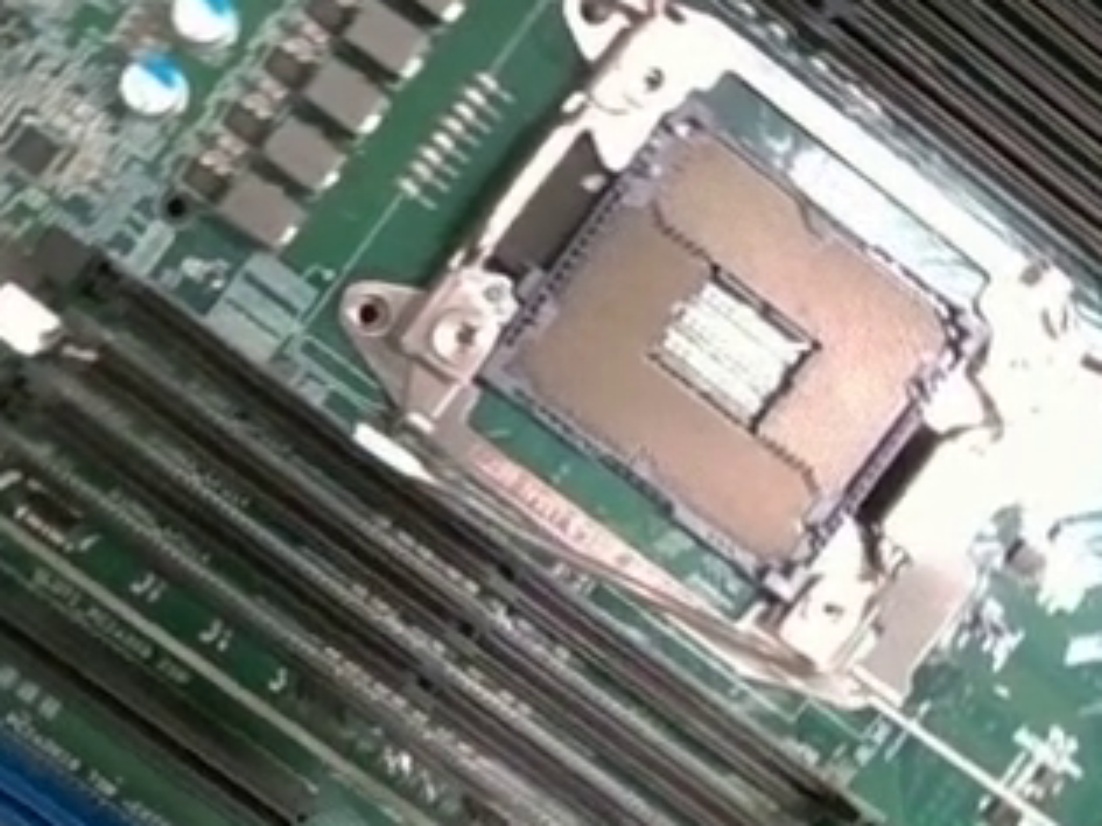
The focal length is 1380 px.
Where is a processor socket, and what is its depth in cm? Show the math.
Pixel: (743, 355)
Edges: (578, 239), (886, 463)
Span in the image = √((886 − 578)² + (463 − 239)²) = 381 px
Physical span ≈ 5.8 cm
Depth = focal length × physical span ÷ span in the image = 1380 × 5.8 ÷ 381 = 21.0 cm
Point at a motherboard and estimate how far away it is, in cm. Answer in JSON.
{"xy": [229, 379], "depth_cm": 20.1}
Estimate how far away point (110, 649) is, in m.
0.21
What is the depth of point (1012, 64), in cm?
20.6
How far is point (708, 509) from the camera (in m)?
0.21
